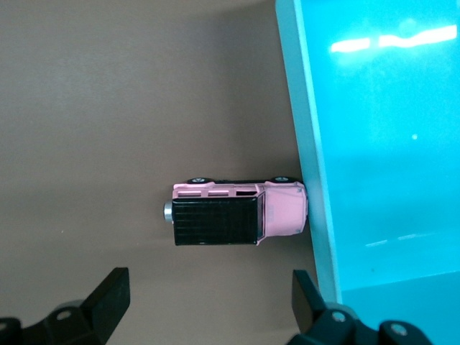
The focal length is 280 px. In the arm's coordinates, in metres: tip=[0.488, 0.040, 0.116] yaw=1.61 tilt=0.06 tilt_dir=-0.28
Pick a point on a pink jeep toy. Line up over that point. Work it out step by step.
Pink jeep toy: pixel (210, 212)
Spot straight below the gripper: (219, 228)
Offset right in the image ≈ -0.007 m
Offset up in the image ≈ 0.014 m
Image right, in the arm's axes = (cos(yaw), sin(yaw)) = (cos(1.61), sin(1.61)) = (-0.039, 0.999)
Image up, in the arm's axes = (-sin(yaw), cos(yaw)) = (-0.999, -0.039)
Move = offset right × image right + offset up × image up = -0.007 × (-0.039, 0.999) + 0.014 × (-0.999, -0.039) = (-0.014, -0.008) m
Target = tip + move = (0.488, 0.040) + (-0.014, -0.008) = (0.474, 0.032) m
Distance to move = √((-0.014)² + (-0.008)²) = 0.016 m
Lined up already (within 0.02 m)? 0.016 < 0.02, so yes
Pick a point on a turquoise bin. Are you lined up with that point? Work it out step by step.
Turquoise bin: pixel (372, 65)
Spot straight below the gripper: (219, 228)
Offset right in the image ≈ 0.141 m
Offset up in the image ≈ 0.141 m
Image right, in the arm's axes = (cos(yaw), sin(yaw)) = (cos(1.61), sin(1.61)) = (-0.039, 0.999)
Image up, in the arm's axes = (-sin(yaw), cos(yaw)) = (-0.999, -0.039)
Move = offset right × image right + offset up × image up = 0.141 × (-0.039, 0.999) + 0.141 × (-0.999, -0.039) = (-0.146, 0.135) m
Target = tip + move = (0.488, 0.040) + (-0.146, 0.135) = (0.342, 0.175) m
Distance to move = √((-0.146)² + 0.135²) = 0.199 m
Lined up (within 0.02 m)? 0.199 ≥ 0.02, so no
